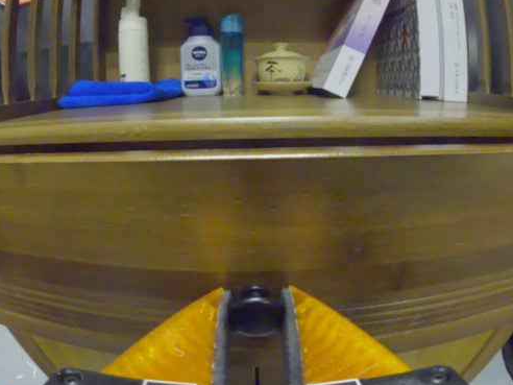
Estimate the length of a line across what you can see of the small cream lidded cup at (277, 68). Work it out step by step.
Actual span ≈ 7.3 cm
Opposite edges: (257, 68), (309, 68)
Apparent span = 309 - 257 = 52 px
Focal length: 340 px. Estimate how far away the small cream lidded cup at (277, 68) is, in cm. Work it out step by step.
Depth = focal length * actual span / apparent span = 340 * 7.3 / 52 = 47.7 cm
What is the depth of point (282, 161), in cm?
13.3
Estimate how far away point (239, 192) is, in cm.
13.7
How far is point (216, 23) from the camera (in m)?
0.50
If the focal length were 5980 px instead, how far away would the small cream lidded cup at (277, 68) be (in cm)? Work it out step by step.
Depth = focal length * actual span / apparent span = 5980 * 7.3 / 52 = 839.5 cm
